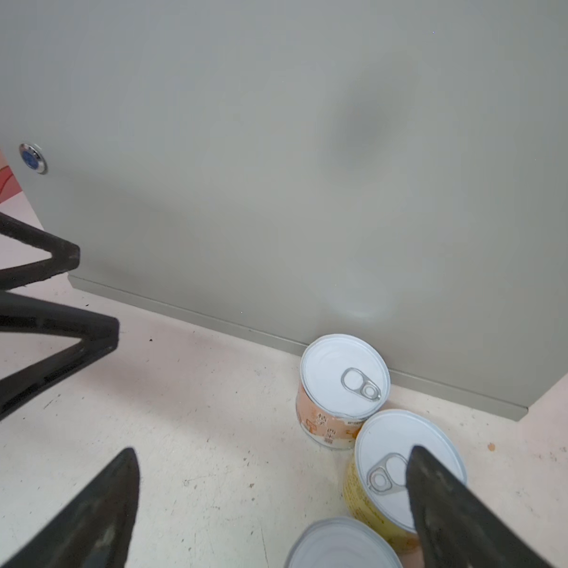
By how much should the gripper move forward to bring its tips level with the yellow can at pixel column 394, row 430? 10.3 centimeters.
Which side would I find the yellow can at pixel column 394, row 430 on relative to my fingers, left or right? Right.
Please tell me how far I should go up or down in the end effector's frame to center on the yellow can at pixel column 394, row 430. Down by 11.3 centimeters.
